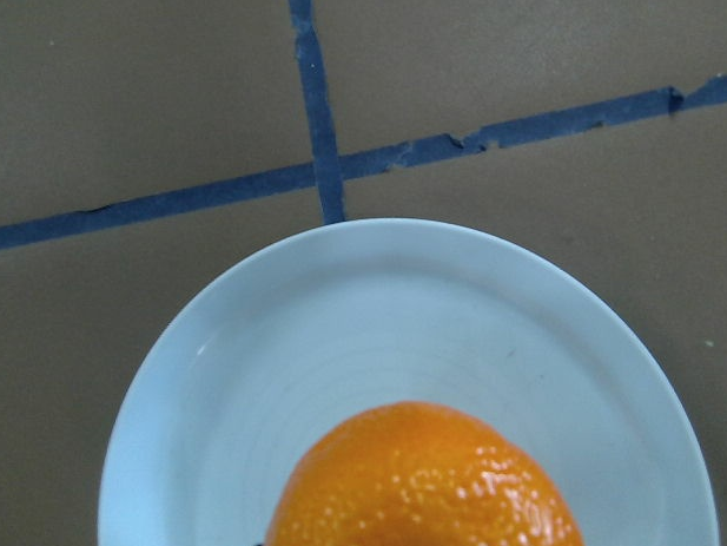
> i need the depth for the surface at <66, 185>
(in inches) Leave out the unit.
8.9
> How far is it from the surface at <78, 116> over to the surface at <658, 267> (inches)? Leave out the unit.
9.2
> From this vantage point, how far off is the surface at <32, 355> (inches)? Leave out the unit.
8.5
